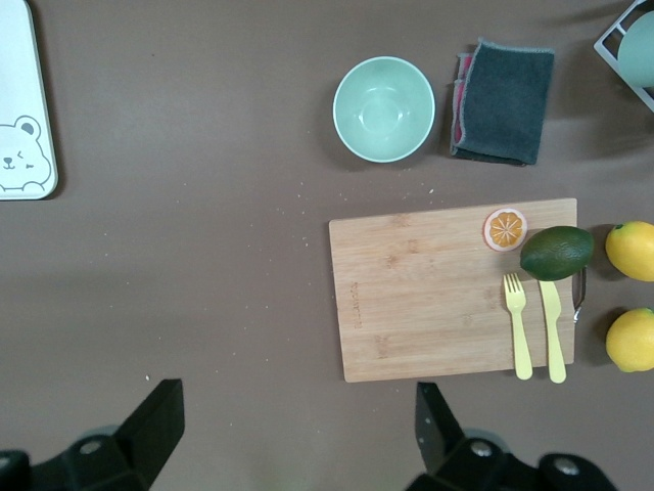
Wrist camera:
**In three-dimensional space, how far apart are the surface at <558, 257> and the surface at <80, 73>?**
0.656 m

**Tell me the distance between the camera and the surface at <262, 320>.**
0.578 m

**Who's farther from the camera here, the surface at <191, 329> or the surface at <558, 257>?**
the surface at <191, 329>

**What's the distance from my viewpoint to the surface at <90, 357>?**
0.597 m

**From where this photo was taken, how far away is the surface at <80, 73>?**
0.521 m

